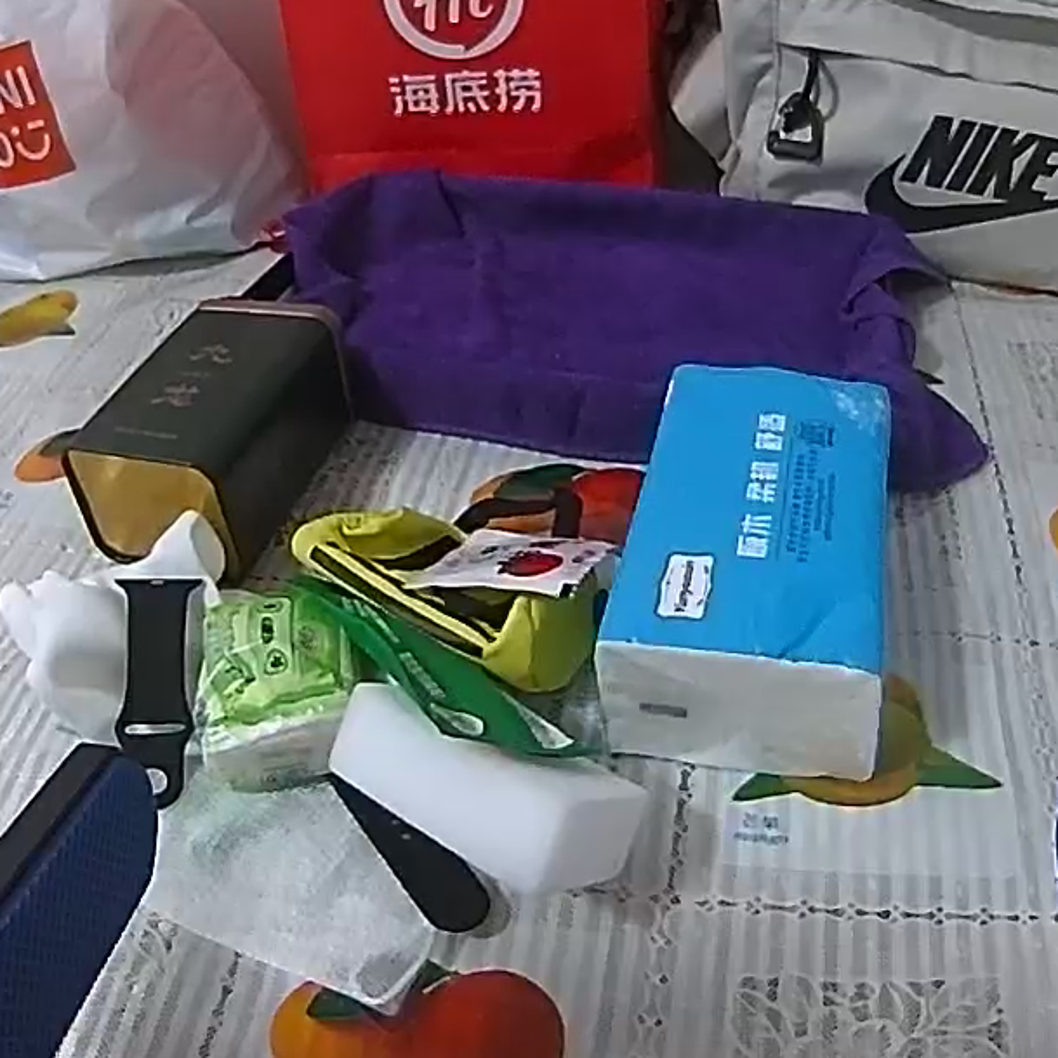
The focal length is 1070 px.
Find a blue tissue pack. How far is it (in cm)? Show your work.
Pixel: (742, 621)
Opposite edges: (621, 560), (883, 577)
Span in the image = sqrt((883 - 621)^2 + (577 - 560)^2) = 263 px
Real span ≈ 8.4 cm
Depth = focal length * real span / span in the image = 1070 * 8.4 / 263 = 34.2 cm
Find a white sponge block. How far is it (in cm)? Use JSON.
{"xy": [541, 826], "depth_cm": 28.4}
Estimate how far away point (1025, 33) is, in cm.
54.6
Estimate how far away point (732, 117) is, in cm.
62.5
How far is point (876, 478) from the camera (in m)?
0.373
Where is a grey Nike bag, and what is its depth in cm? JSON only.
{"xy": [1051, 134], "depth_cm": 54.8}
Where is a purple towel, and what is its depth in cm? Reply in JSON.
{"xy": [541, 315], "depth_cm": 58.0}
